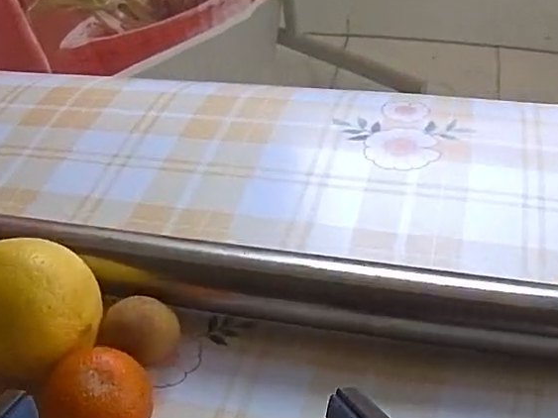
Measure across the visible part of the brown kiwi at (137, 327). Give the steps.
Real size ≈ 3.1 cm
Endpoints: (105, 310), (178, 348)
Size in pixels = √((178 - 105)² + (348 - 310)²) = 82 px
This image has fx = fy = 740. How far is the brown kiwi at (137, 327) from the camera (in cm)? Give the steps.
Depth = focal length × real size / size in pixels = 740 × 3.1 / 82 = 28.0 cm
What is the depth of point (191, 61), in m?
1.116
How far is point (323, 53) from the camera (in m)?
1.267
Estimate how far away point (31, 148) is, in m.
0.412
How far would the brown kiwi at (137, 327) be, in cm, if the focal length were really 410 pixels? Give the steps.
Depth = focal length × real size / size in pixels = 410 × 3.1 / 82 = 15.5 cm
